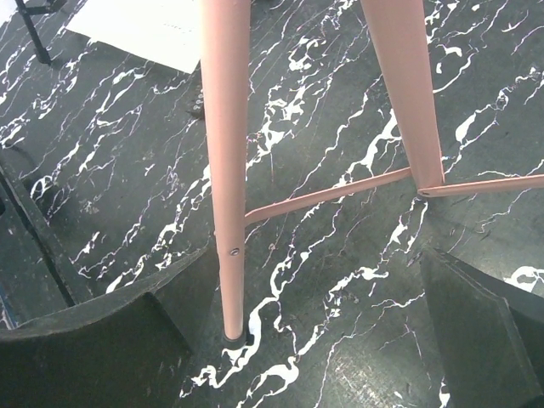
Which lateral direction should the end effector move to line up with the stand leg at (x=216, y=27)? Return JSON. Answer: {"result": "left"}
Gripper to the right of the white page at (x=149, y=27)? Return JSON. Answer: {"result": true}
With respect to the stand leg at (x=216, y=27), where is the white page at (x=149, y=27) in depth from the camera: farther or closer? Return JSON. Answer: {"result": "farther"}
